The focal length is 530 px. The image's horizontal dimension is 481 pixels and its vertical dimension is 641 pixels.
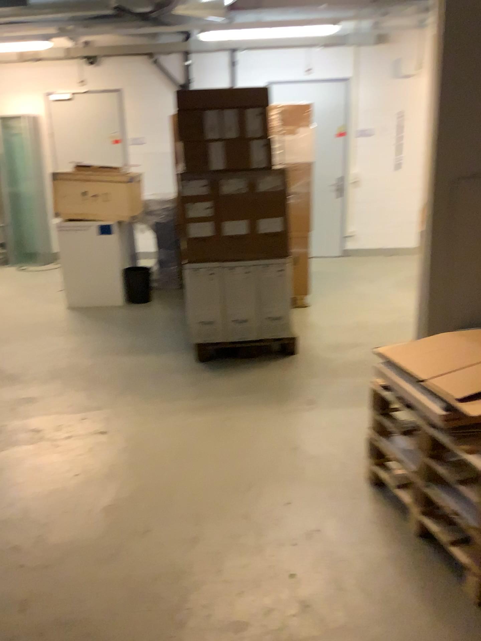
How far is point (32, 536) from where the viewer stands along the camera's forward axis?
89.0 inches

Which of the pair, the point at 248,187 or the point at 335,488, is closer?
the point at 335,488

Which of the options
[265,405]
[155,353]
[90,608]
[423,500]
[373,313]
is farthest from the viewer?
[373,313]

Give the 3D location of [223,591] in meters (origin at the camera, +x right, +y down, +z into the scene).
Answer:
(-0.06, 1.01, 1.94)

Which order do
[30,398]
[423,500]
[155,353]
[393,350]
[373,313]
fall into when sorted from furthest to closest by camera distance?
[373,313], [155,353], [30,398], [393,350], [423,500]

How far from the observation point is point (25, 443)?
117 inches

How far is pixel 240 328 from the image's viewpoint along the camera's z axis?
3959mm

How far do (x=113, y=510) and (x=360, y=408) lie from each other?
159cm

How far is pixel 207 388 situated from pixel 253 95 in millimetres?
1975

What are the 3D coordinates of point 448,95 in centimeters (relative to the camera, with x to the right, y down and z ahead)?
(109, -114, 279)

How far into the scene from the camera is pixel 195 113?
11.6ft

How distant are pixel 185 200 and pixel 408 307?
2374 millimetres

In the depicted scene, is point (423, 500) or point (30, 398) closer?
point (423, 500)

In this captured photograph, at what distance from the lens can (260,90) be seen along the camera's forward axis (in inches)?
140

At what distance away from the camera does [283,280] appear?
12.8 feet

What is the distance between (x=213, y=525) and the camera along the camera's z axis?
2273 mm

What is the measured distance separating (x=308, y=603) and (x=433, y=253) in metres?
1.97

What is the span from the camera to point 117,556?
2.12 meters

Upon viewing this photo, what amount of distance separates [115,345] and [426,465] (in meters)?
2.89

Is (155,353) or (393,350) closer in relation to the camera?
(393,350)

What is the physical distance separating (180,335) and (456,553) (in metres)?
3.01

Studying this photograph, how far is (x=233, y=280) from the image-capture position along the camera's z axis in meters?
3.87

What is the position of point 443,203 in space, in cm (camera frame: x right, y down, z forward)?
(112, -61, 291)
